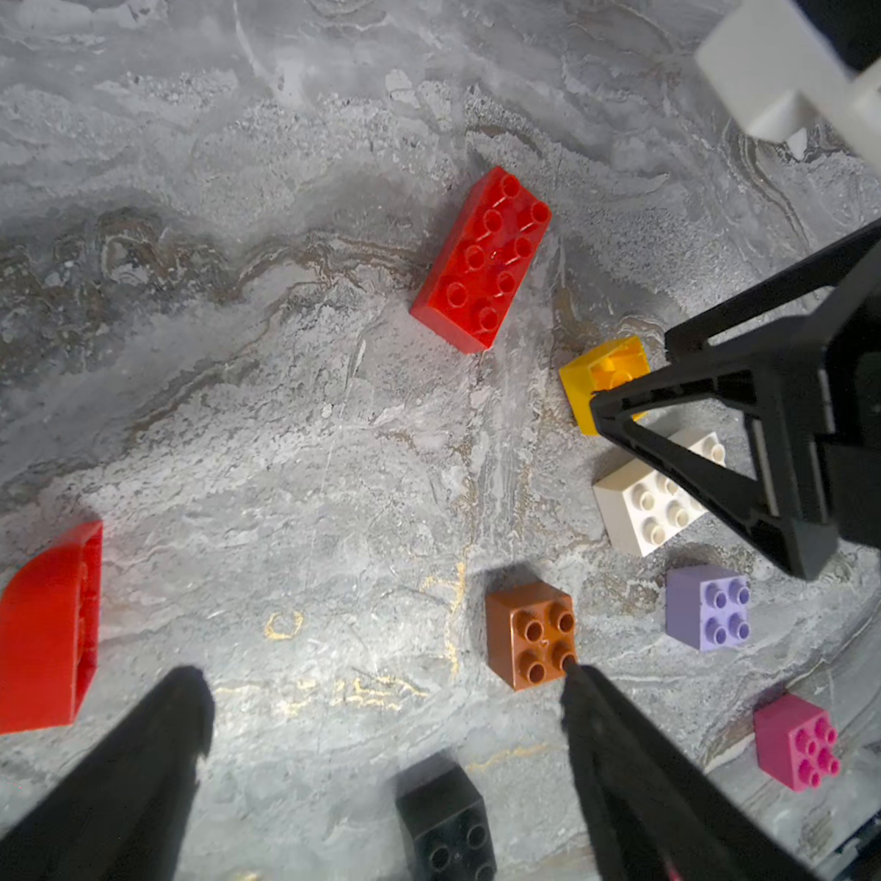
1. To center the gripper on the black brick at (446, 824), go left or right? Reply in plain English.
The black brick at (446, 824) is positioned to the gripper's right.
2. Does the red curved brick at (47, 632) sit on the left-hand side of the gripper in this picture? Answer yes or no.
yes
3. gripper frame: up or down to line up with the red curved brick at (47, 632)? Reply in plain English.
In gripper coordinates, the vertical direction toward the red curved brick at (47, 632) is down.
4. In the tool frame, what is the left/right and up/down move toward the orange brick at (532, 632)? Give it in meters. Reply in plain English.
The in-plane displacement from the gripper axis to the orange brick at (532, 632) amounts to 0.060 m to the right and 0.077 m down.
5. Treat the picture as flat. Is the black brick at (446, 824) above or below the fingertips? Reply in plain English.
The black brick at (446, 824) appears below the fingertips in the picture.
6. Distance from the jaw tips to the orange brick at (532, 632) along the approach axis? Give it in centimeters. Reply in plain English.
The axial distance from the jaws to the orange brick at (532, 632) is 8.1 cm.
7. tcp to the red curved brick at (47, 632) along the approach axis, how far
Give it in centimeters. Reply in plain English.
Depth-wise, along the approach, the red curved brick at (47, 632) lies in front of the fingers by 3.2 cm.
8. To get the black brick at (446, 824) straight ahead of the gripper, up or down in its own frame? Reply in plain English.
For pointing at the black brick at (446, 824), the required vertical shift in the gripper frame is down.
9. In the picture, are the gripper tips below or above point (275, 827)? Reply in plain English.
The gripper tips appear above point (275, 827) in the picture.
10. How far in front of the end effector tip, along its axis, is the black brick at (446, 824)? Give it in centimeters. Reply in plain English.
The approach depth from the fingertips to the black brick at (446, 824) is about 4.1 cm.
